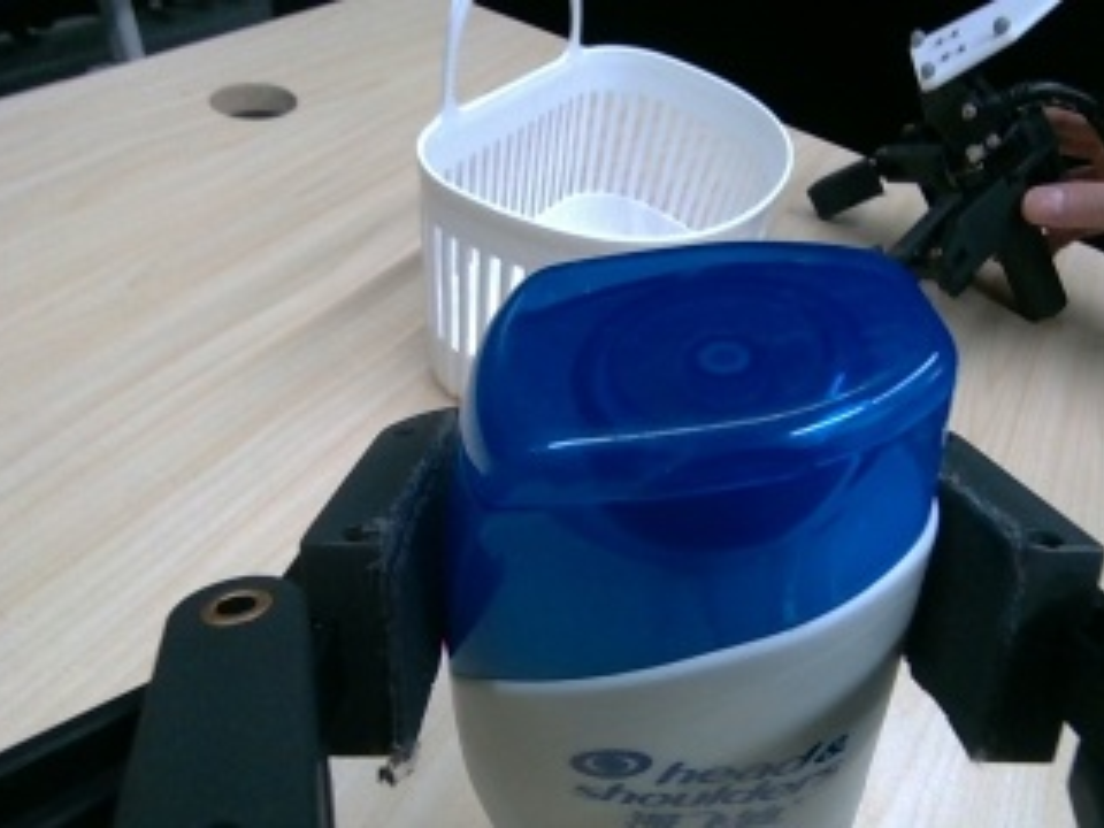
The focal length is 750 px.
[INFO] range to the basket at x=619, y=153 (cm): 35.4
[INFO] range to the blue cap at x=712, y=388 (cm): 7.1
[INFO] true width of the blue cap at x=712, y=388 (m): 0.048
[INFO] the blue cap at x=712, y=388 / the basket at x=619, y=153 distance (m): 0.308
